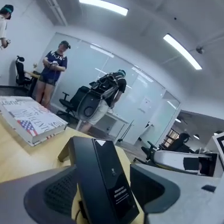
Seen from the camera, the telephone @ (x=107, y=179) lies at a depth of 0.13 metres.
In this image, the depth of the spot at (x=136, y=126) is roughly 3.03 metres.
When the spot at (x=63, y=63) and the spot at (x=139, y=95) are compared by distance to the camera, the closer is the spot at (x=63, y=63).
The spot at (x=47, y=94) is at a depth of 1.60 metres.
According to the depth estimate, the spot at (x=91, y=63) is 2.60 metres from the camera.
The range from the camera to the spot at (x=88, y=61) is 2.58 metres.
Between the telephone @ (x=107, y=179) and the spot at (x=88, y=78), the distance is 2.85 metres.
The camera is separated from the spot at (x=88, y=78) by 2.64 metres.
